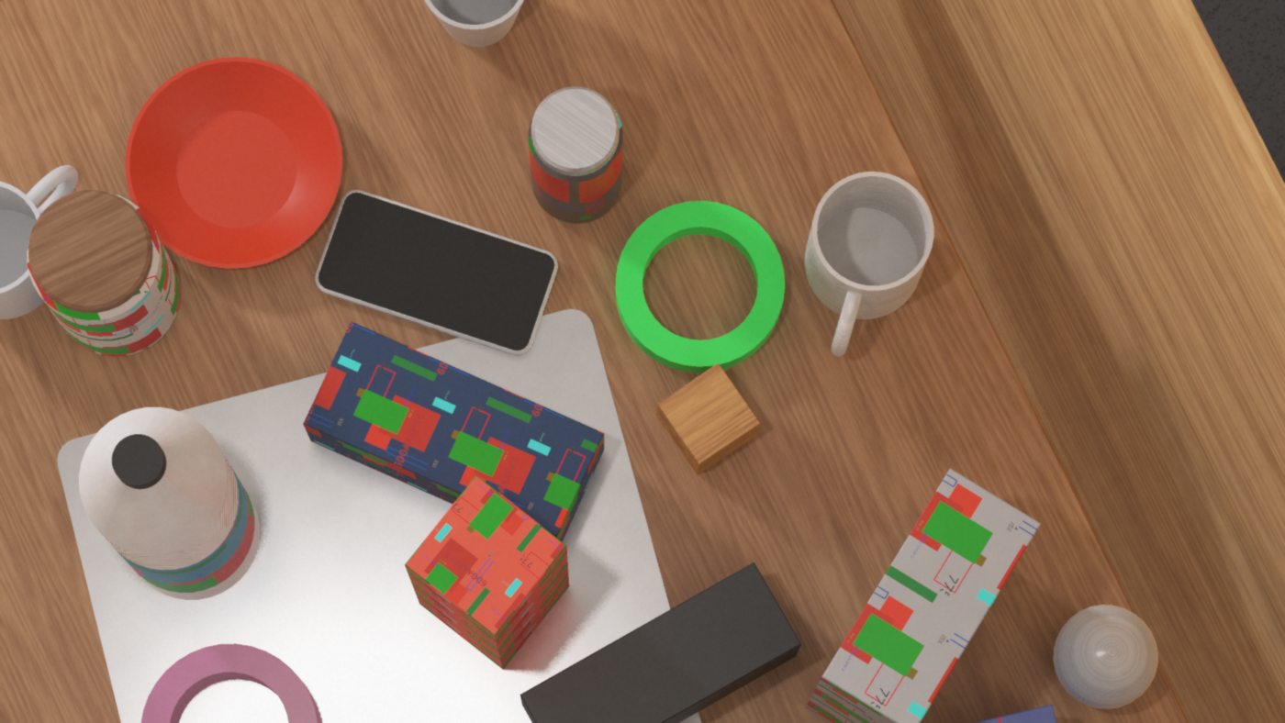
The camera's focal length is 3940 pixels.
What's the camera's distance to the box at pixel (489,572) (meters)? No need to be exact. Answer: 2.4 metres
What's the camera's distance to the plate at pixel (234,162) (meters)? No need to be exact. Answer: 2.6 metres
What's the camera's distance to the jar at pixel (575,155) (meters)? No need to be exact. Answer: 2.5 metres
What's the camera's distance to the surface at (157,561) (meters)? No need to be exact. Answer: 2.4 metres
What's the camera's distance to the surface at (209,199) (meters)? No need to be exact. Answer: 2.6 metres
